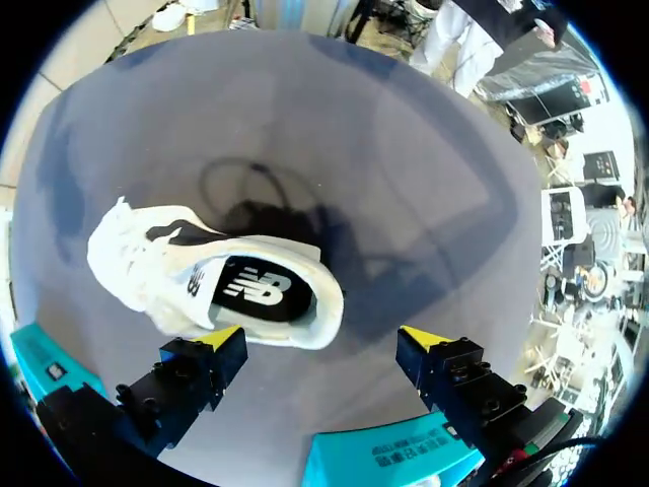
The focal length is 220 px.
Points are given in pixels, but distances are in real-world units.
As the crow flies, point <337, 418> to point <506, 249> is 43.7 cm.
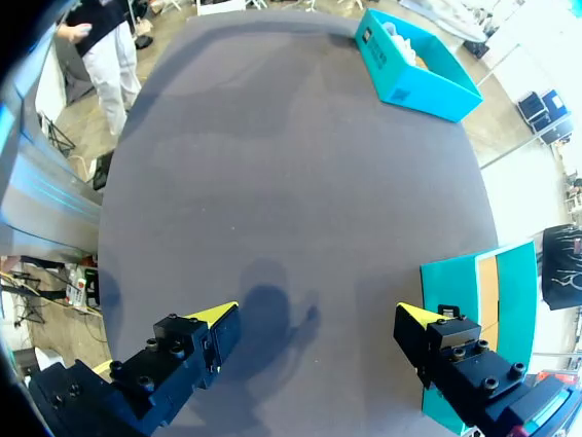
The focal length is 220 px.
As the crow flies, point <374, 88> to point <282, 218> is 43.2 cm.
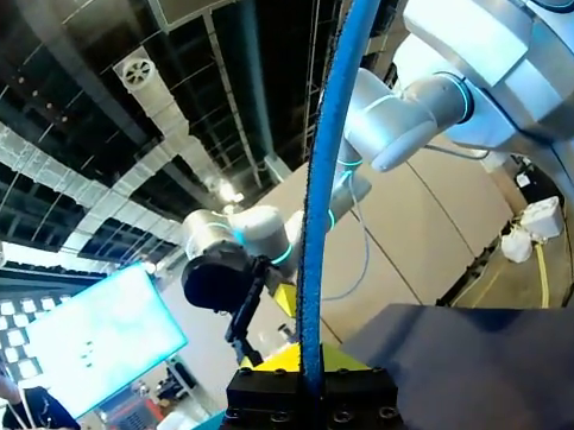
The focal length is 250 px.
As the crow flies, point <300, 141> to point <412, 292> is 653.2 cm.
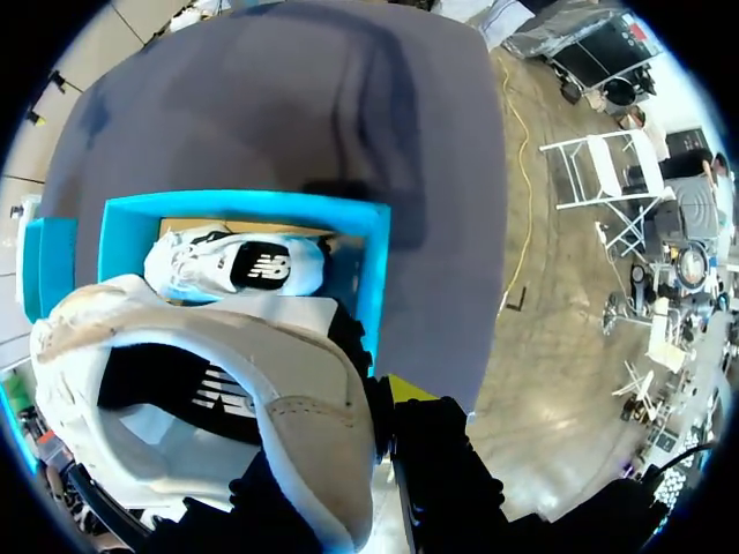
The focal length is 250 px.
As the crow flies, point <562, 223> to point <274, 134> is 176.9 cm.
